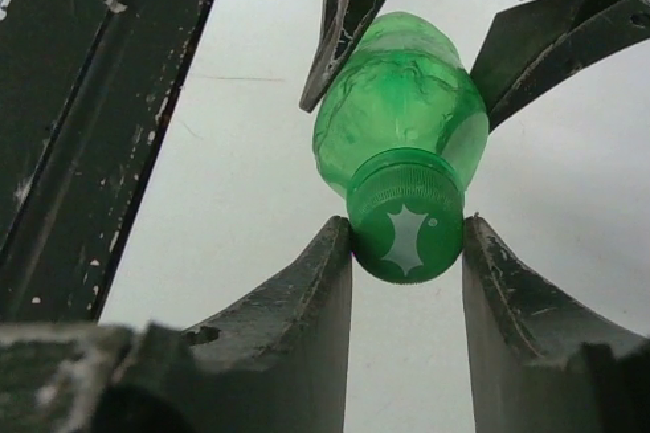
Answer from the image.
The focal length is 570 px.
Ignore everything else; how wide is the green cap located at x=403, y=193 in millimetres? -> 27
